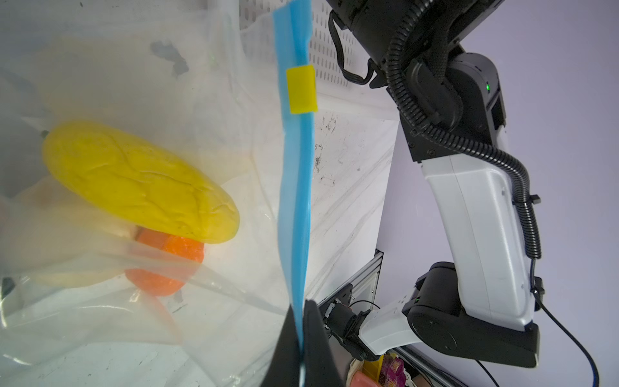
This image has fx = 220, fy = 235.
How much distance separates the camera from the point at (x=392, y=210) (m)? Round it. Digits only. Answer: 0.74
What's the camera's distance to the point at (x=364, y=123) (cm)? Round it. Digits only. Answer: 48
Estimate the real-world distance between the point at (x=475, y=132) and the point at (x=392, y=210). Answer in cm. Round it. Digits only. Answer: 61
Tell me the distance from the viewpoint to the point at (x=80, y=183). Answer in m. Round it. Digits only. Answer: 0.12
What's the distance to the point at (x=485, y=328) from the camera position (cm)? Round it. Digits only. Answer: 22
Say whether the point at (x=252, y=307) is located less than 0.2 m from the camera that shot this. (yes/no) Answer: No.
